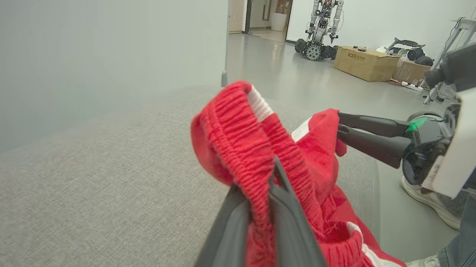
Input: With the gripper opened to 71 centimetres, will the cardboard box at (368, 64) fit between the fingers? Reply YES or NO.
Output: YES
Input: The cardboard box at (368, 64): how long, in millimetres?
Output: That's around 644 millimetres.
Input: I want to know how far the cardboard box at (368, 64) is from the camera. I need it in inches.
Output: The cardboard box at (368, 64) sits about 85.8 inches away.
